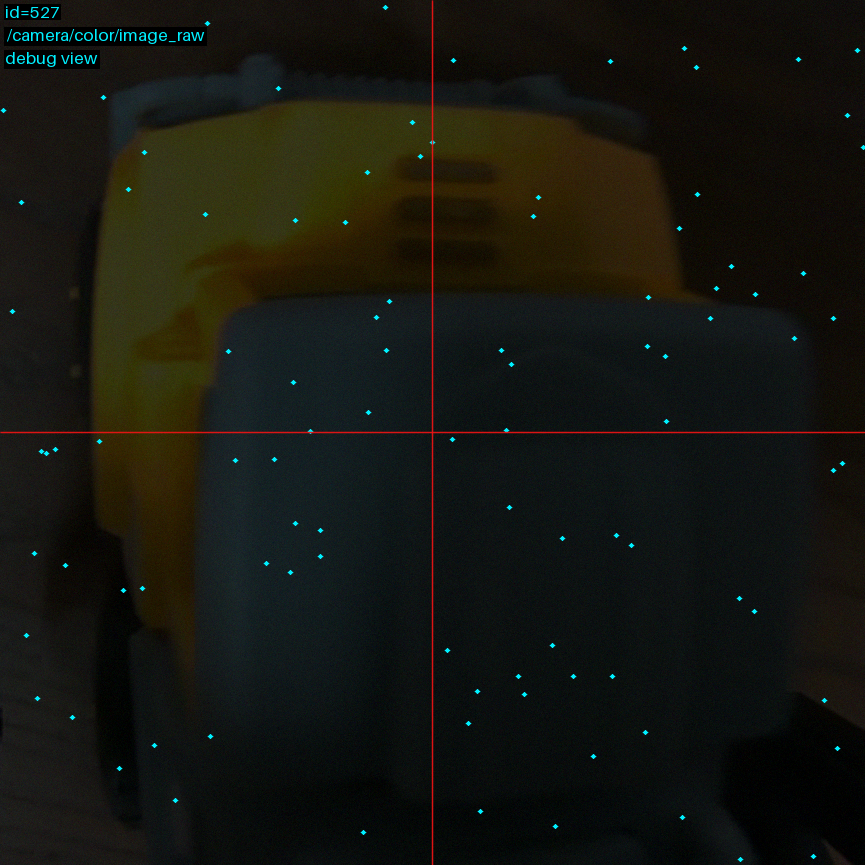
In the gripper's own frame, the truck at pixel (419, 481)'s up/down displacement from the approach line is 5 cm up.
